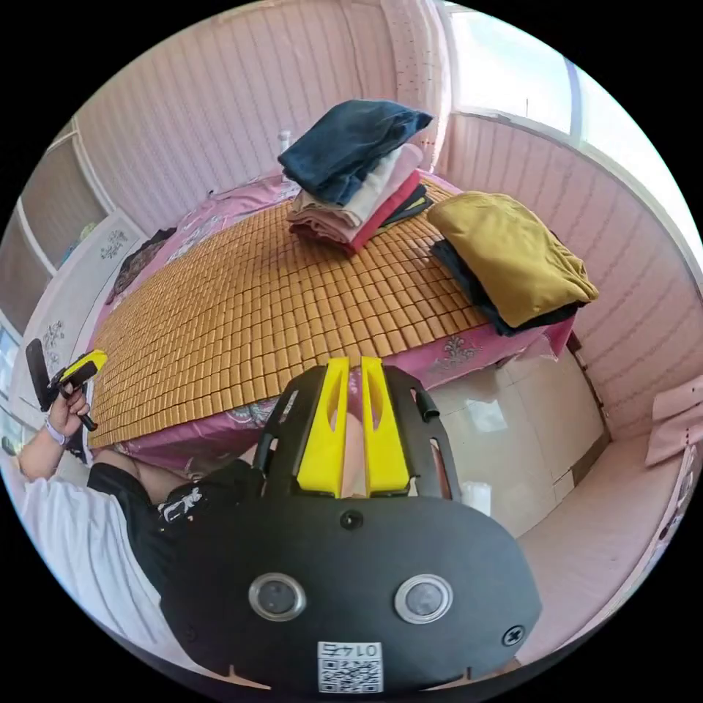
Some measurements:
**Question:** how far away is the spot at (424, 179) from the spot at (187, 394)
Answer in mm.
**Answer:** 1101 millimeters

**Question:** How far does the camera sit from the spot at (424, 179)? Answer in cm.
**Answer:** 64.3 centimeters

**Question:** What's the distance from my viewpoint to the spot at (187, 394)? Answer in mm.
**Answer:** 346 millimeters

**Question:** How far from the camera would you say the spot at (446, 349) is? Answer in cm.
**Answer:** 33.3 centimeters

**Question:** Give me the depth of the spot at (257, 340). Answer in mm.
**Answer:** 378 millimeters

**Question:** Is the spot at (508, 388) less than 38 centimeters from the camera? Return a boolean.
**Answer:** False

